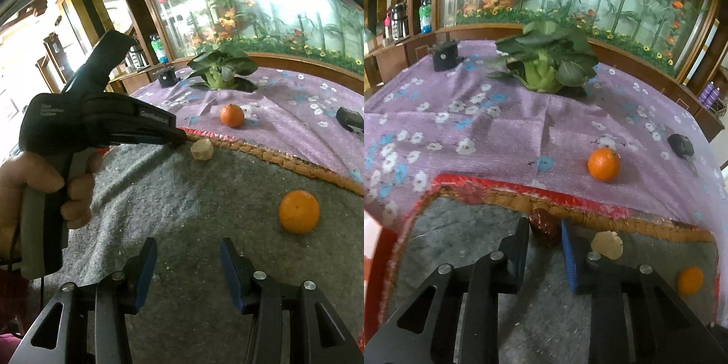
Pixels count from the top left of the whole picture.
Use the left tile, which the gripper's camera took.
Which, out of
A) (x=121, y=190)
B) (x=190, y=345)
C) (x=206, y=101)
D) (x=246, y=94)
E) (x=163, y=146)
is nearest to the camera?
(x=190, y=345)

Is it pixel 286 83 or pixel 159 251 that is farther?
pixel 286 83

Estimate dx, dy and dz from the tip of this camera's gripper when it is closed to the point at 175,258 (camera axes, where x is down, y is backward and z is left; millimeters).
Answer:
(13, -6, 10)

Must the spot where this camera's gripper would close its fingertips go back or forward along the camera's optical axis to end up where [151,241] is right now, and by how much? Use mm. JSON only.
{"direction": "back", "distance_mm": 18}

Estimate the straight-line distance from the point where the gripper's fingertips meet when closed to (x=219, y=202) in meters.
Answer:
0.053

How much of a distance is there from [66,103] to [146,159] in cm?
14.7

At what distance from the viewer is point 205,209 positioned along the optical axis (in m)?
0.154

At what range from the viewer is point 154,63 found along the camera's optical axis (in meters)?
1.363

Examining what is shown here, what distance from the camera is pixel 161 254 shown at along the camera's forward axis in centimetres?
13.5

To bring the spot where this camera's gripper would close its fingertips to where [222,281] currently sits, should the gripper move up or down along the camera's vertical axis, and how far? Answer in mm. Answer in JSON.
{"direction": "down", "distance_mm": 22}

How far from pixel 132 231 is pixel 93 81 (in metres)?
0.136

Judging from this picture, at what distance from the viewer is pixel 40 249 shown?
89 millimetres

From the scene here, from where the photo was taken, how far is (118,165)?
0.245 metres

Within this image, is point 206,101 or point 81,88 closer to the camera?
point 81,88

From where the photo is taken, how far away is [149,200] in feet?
0.593

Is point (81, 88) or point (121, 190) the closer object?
point (81, 88)

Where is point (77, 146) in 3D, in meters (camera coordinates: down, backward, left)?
(-0.023, -0.091, 0.064)

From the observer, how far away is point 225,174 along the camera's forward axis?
0.173 m

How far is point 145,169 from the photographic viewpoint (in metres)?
0.216

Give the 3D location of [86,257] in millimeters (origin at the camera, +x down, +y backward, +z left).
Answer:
(78, -151, 103)

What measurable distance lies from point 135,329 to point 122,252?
7.4cm

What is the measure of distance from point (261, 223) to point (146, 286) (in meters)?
0.101

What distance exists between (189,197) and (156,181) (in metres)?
0.050

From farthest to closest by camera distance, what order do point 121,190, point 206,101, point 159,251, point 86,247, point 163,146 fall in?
point 206,101 > point 163,146 > point 121,190 > point 86,247 > point 159,251

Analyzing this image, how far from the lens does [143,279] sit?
77 millimetres

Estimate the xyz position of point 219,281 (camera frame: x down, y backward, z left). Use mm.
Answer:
(72, -108, -27)

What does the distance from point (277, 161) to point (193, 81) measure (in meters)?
0.430
